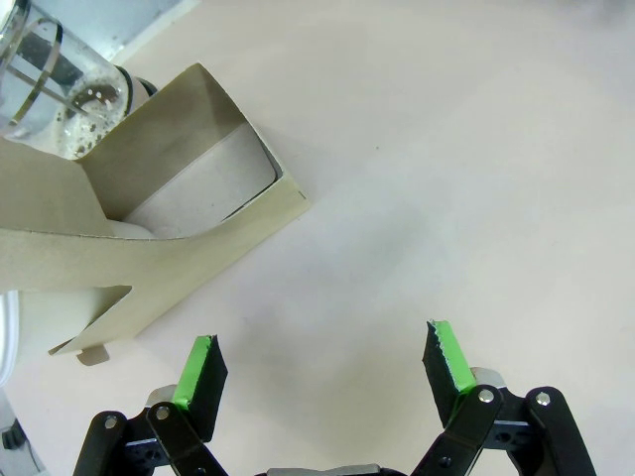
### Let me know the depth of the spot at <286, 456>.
9.2 inches

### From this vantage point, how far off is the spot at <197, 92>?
7.3 inches

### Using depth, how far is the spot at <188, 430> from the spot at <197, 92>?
6.9 inches

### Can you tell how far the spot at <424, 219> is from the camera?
9.2 inches

